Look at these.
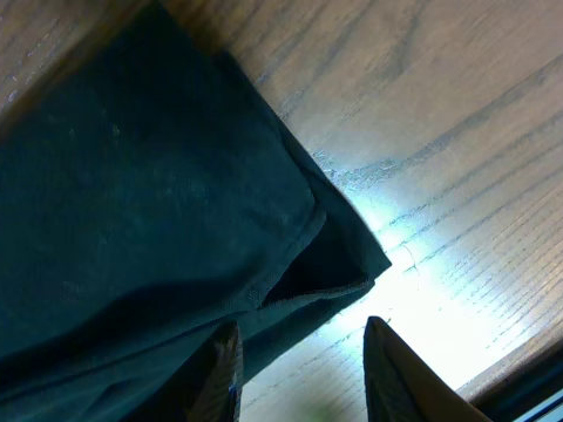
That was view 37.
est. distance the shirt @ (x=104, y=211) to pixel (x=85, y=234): 0.013 metres
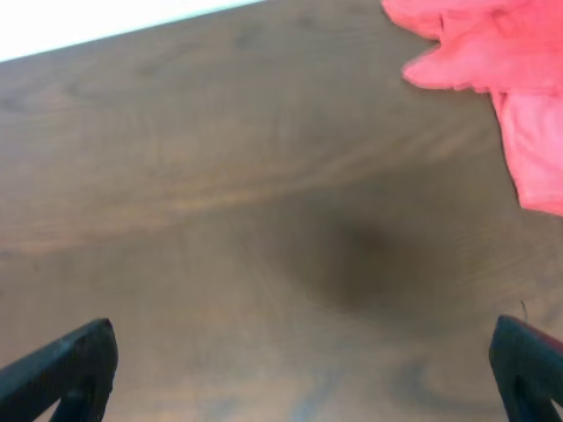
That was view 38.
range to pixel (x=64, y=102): 0.511 metres
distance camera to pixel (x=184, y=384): 0.317 metres
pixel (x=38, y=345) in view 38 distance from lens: 0.354 metres
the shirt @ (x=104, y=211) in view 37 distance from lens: 0.158 metres
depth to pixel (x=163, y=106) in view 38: 0.480 metres
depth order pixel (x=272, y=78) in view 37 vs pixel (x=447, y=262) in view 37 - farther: pixel (x=447, y=262) in view 37
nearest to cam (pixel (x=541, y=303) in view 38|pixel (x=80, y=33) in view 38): pixel (x=541, y=303) in view 38
